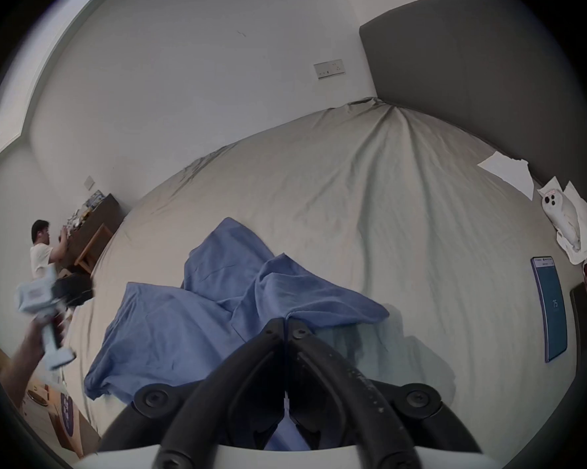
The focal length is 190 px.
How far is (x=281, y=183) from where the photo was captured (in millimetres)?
471

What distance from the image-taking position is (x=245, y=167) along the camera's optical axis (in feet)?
2.15

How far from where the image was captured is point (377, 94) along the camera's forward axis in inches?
34.07

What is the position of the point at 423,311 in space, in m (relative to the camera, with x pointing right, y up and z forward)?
(0.150, -0.088, 0.172)

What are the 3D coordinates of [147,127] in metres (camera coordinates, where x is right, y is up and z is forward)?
(-0.987, 0.742, 0.882)

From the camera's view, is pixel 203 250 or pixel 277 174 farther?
pixel 277 174

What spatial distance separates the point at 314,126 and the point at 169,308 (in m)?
0.85

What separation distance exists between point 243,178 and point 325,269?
457 millimetres

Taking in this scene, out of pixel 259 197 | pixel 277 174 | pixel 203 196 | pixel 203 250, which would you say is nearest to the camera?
pixel 203 250

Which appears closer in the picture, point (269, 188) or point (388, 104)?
point (269, 188)

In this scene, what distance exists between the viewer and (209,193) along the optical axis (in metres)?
0.61

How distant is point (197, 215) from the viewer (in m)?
0.52

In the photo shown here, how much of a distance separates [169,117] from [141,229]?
768 mm

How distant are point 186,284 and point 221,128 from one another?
3.497 feet

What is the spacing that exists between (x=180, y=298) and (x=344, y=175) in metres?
0.42

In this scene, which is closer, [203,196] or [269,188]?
[269,188]

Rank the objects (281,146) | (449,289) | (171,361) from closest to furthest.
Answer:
(449,289)
(171,361)
(281,146)

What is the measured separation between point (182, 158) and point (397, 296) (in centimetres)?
141.3

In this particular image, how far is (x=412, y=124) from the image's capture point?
512 mm

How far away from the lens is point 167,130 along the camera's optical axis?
0.94 meters

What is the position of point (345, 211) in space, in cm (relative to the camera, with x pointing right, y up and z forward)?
(9.2, 4.1, 32.3)

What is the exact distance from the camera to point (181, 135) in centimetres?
98.8

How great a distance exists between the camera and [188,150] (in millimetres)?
1068
